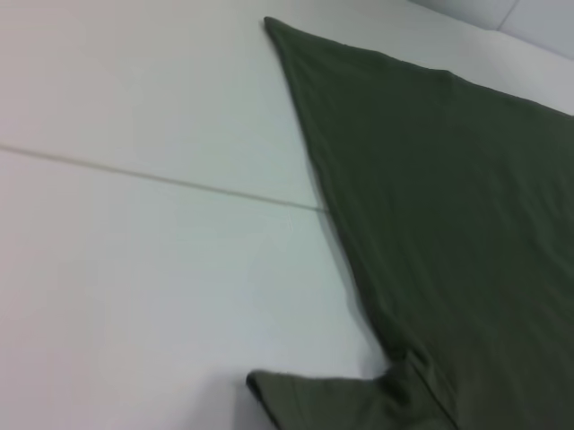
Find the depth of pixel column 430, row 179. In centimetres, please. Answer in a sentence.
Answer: The estimated depth of pixel column 430, row 179 from the camera is 46.4 centimetres.
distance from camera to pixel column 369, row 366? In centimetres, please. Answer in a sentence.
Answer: The distance between the lens and pixel column 369, row 366 is 29.2 centimetres.
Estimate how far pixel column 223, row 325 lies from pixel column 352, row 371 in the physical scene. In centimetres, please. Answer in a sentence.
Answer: The distance from pixel column 352, row 371 to pixel column 223, row 325 is 7.2 centimetres.
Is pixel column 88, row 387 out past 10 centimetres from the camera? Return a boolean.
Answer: True
